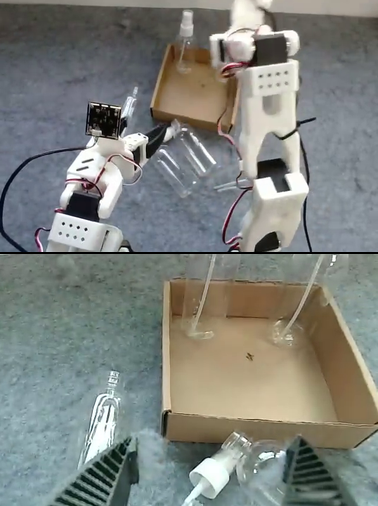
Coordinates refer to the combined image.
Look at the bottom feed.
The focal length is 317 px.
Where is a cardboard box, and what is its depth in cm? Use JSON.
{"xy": [167, 354], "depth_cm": 24.4}
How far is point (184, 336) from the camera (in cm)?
31.2
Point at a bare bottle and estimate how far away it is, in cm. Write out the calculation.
Location: (101, 429)
Opposite edges: (90, 417), (123, 426)
Apparent span = sqrt((123 - 90)^2 + (426 - 417)^2) = 34 px
True span: about 2.8 cm
Depth = focal length * true span / apparent span = 317 * 2.8 / 34 = 26.1 cm
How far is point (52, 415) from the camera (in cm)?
25.8
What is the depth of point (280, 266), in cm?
38.4
